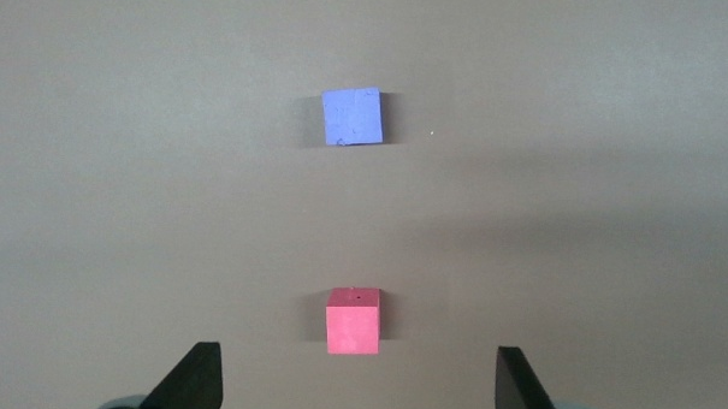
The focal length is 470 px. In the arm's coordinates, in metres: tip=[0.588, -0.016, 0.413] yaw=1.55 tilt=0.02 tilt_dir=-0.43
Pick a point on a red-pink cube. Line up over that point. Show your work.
Red-pink cube: at (351, 306)
Where the gripper would land: (383, 210)
Gap right in the picture ≈ -0.038 m
Gap up in the picture ≈ -0.105 m
Picture right, in the arm's axes = (cos(yaw), sin(yaw)) = (cos(1.55), sin(1.55)) = (0.021, 1.000)
Picture up, in the arm's axes = (-sin(yaw), cos(yaw)) = (-1.000, 0.021)
Move = gap right × picture right + gap up × picture up = -0.038 × (0.021, 1.000) + (-0.105) × (-1.000, 0.021) = (0.104, -0.040) m
Goal = tip + move = (0.588, -0.016) + (0.104, -0.040) = (0.692, -0.056) m
Distance to move = √(0.104² + (-0.040)²) = 0.111 m
Lined up already (within 0.02 m)? 0.111 ≥ 0.02, so no
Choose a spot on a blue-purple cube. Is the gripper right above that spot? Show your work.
Blue-purple cube: at (351, 110)
Where the gripper would land: (383, 210)
Gap right in the picture ≈ -0.031 m
Gap up in the picture ≈ 0.119 m
Picture right, in the arm's axes = (cos(yaw), sin(yaw)) = (cos(1.55), sin(1.55)) = (0.021, 1.000)
Picture up, in the arm's axes = (-sin(yaw), cos(yaw)) = (-1.000, 0.021)
Move = gap right × picture right + gap up × picture up = -0.031 × (0.021, 1.000) + 0.119 × (-1.000, 0.021) = (-0.120, -0.029) m
Goal = tip + move = (0.588, -0.016) + (-0.120, -0.029) = (0.468, -0.045) m
Distance to move = √((-0.120)² + (-0.029)²) = 0.123 m
Lined up (within 0.02 m)? 0.123 ≥ 0.02, so no
